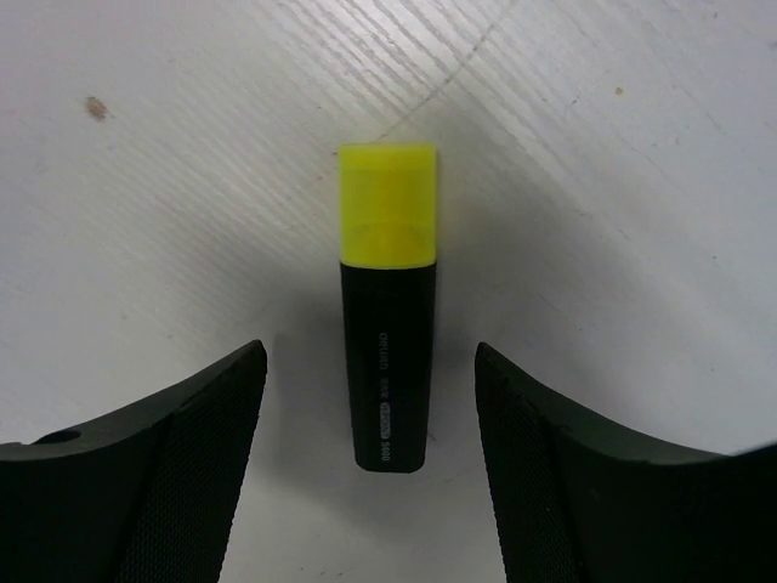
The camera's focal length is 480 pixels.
**Question:** Does the yellow-capped black highlighter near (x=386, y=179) lie closer than 7.5 cm to the tips of the claw? Return a boolean.
**Answer:** true

